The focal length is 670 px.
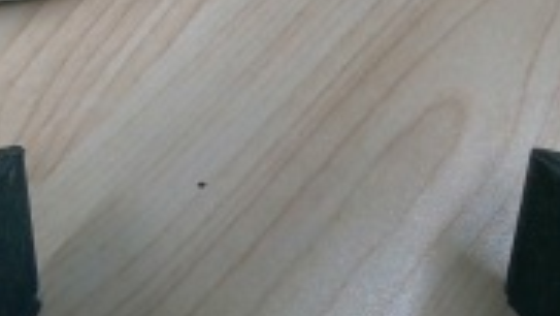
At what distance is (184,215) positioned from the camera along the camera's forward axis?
108 mm

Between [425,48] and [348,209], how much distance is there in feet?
0.121

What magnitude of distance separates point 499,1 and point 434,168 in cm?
4.0

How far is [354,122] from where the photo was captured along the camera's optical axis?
0.119 m

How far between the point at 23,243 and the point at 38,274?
1.5cm

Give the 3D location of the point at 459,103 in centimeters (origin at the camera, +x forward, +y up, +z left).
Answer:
(12.3, 0.9, -3.2)

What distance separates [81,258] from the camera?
0.103m

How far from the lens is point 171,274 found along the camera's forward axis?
4.04 inches

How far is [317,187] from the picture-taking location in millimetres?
112

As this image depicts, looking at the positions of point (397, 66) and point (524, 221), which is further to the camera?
point (397, 66)

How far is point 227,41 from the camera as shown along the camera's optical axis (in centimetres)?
12.5

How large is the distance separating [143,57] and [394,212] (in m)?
0.052

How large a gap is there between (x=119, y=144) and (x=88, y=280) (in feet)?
0.080

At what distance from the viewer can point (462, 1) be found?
134mm

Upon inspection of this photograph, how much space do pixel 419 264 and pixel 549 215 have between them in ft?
0.081

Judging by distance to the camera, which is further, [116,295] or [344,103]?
[344,103]

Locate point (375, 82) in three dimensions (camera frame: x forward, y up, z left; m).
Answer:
(0.123, 0.013, -0.017)

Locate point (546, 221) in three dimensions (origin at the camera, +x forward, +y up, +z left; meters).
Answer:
(0.089, -0.008, -0.034)

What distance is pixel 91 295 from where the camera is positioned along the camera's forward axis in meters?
0.100

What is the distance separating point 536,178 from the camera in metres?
0.091
